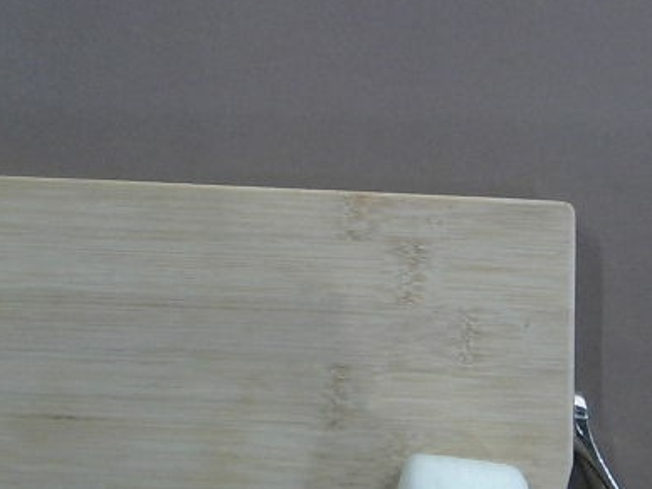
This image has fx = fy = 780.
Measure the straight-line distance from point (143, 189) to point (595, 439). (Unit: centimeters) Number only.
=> 16.5
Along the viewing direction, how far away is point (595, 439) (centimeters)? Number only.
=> 24.9
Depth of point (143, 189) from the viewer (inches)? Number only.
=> 9.8
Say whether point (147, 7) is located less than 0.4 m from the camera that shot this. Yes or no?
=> Yes
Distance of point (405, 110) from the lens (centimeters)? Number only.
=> 26.4
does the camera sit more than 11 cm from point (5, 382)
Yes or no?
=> Yes
